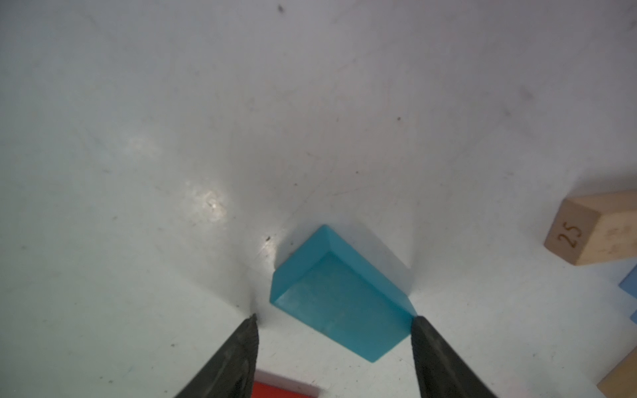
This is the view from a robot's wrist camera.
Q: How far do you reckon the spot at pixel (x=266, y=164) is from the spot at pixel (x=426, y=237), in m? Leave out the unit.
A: 0.069
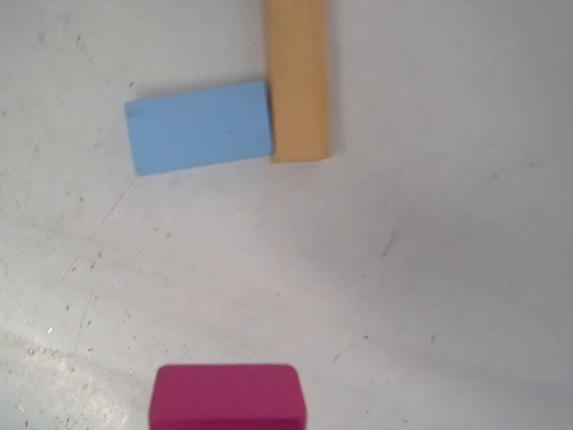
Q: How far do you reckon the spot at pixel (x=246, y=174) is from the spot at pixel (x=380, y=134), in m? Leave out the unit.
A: 0.064
